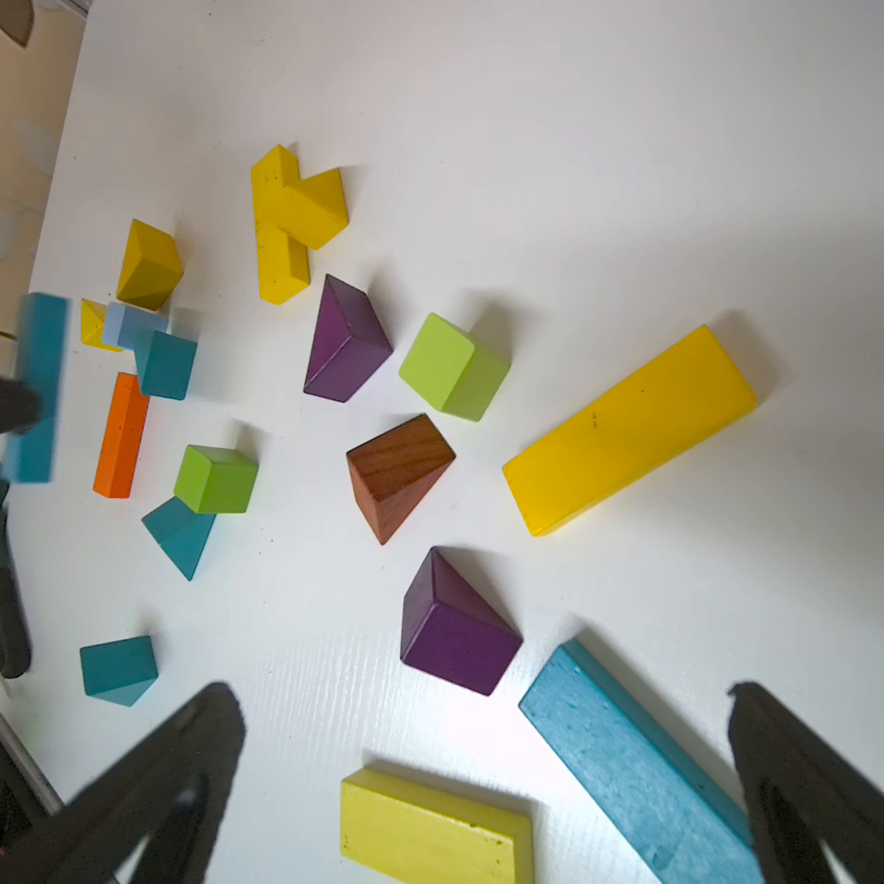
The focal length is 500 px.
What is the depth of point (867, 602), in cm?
14.9
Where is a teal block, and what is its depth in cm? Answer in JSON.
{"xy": [668, 808], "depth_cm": 15.4}
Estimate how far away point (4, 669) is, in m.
0.43
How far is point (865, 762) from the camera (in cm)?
14.4
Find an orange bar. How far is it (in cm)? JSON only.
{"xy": [128, 403], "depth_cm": 36.7}
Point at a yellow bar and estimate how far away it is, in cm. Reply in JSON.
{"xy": [683, 397], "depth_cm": 16.7}
